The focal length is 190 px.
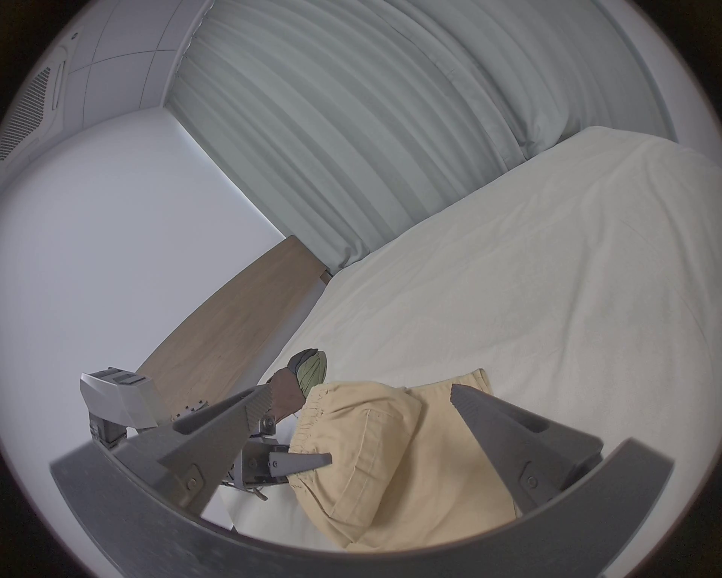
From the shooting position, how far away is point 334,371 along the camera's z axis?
533 millimetres

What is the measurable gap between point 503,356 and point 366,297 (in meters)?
0.578

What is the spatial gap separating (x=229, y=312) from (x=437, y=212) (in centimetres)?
129.1

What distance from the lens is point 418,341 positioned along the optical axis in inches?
15.59

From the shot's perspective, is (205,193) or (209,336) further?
(205,193)

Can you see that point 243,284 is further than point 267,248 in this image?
No

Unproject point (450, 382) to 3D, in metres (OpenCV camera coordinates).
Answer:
(0.135, 0.139, 0.260)

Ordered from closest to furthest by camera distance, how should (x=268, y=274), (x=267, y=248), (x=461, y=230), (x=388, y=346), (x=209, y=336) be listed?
(x=388, y=346) → (x=461, y=230) → (x=209, y=336) → (x=268, y=274) → (x=267, y=248)

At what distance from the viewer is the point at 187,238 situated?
3.086 ft

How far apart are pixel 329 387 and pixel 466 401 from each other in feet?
0.631

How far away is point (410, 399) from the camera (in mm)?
237

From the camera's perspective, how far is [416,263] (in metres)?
0.700

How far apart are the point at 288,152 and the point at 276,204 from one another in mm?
384

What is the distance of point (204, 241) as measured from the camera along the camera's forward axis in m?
1.015

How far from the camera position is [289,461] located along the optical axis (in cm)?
15.6

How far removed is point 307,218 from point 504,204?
46.62 inches

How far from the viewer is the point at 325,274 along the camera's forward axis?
1.527m

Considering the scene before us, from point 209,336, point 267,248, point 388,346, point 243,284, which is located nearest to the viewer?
point 388,346

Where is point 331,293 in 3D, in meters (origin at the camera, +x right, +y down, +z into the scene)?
(-0.178, 0.024, 1.190)

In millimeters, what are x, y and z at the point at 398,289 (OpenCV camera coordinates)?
(126, 0, 637)

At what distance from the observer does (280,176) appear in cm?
116.9

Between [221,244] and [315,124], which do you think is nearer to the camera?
[315,124]

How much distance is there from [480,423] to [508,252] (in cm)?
45.6
